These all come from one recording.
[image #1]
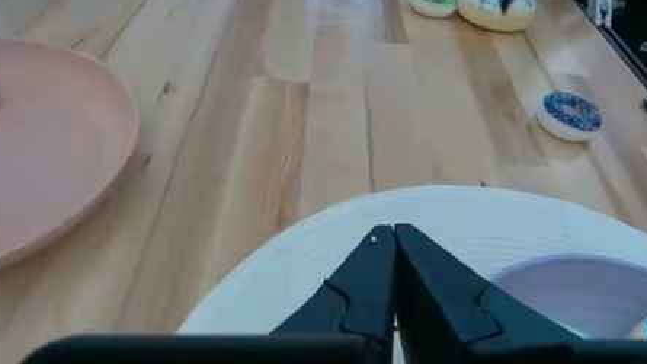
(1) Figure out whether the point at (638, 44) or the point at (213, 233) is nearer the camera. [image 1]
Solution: point at (213, 233)
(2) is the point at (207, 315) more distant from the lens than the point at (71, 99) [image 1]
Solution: Nope.
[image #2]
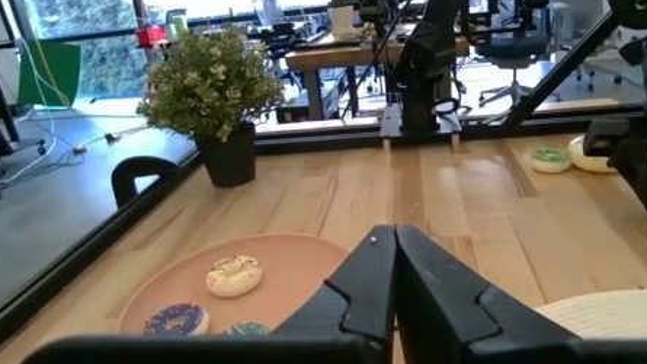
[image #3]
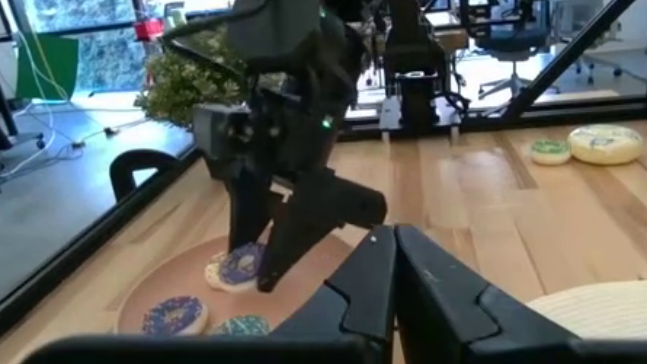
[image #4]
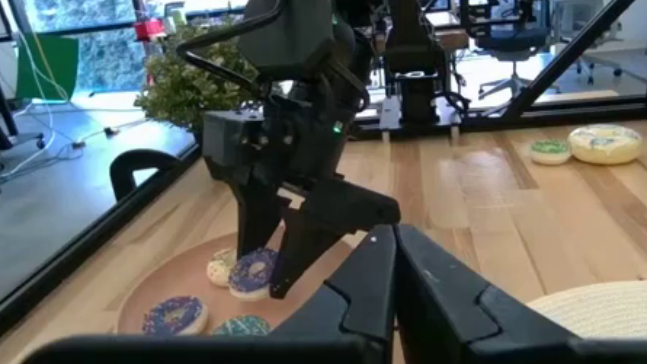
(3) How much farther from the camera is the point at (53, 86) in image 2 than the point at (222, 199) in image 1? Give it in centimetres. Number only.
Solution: 354.9
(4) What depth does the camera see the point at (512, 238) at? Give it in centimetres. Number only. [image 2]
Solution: 46.0
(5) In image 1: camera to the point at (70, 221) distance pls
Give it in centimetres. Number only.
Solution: 23.1
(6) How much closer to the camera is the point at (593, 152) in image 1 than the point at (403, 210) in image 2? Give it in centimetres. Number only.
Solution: 19.7
